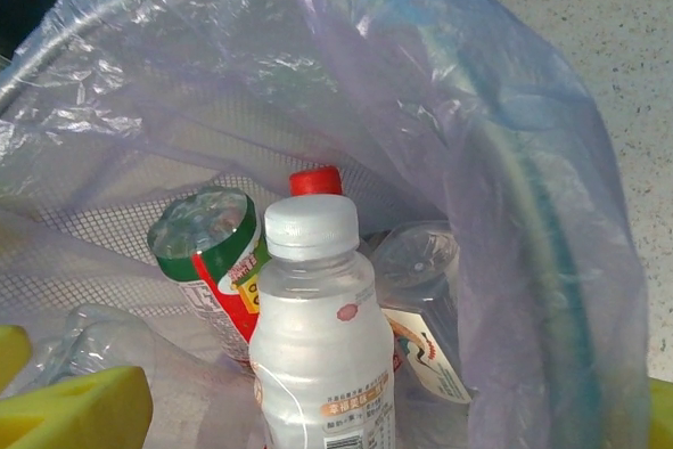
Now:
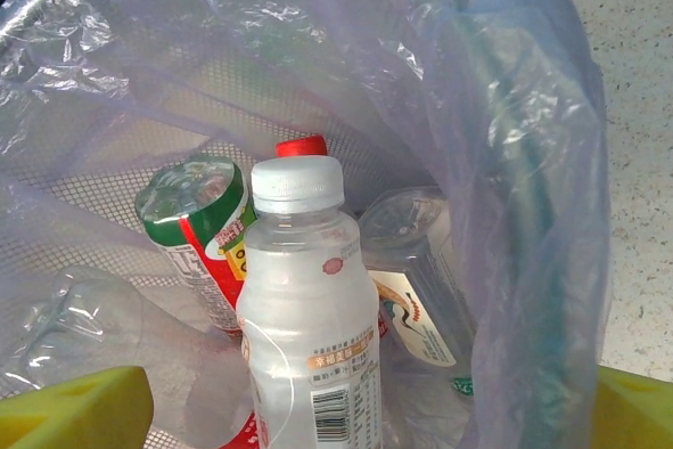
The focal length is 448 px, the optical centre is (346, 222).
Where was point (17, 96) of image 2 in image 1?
[31, 138]
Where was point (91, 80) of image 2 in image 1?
[104, 121]
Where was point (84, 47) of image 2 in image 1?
[98, 90]
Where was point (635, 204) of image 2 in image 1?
[657, 232]
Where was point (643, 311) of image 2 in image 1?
[666, 344]
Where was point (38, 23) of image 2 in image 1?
[52, 68]
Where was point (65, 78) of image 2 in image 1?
[79, 119]
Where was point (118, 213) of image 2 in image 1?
[131, 244]
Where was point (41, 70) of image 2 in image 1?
[55, 112]
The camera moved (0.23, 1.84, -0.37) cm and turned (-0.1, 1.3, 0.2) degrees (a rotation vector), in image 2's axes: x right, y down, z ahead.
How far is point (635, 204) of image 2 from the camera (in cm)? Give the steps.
In image 1: (657, 232)
Lens distortion: small
With the camera's turn undone = (657, 232) rotated by (0.1, -1.3, -0.2) degrees = (642, 230)
Disparity in y = 230 − 204 = 26 px
Pixels from centre = 230 − 222 = 8 px
Depth = (focal length × move down − pixels from centre × move ahead) ÷ disparity = (448 × 1.84 − 8 × (-0.37)) ÷ 26 = (824.32 − (-2.96)) ÷ 26 = 827.28 ÷ 26 = 31.8 cm
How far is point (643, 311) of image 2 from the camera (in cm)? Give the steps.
In image 1: (666, 344)
Lens distortion: small
With the camera's turn undone = (666, 344) rotated by (0.1, -1.3, -0.2) degrees = (651, 340)
Disparity in y = 340 − 311 = 29 px
Pixels from centre = 340 − 222 = 118 px
Depth = (focal length × move down − pixels from centre × move ahead) ÷ disparity = (448 × 1.84 − 118 × (-0.37)) ÷ 29 = (824.32 − (-43.66)) ÷ 29 = 867.98 ÷ 29 = 29.9 cm
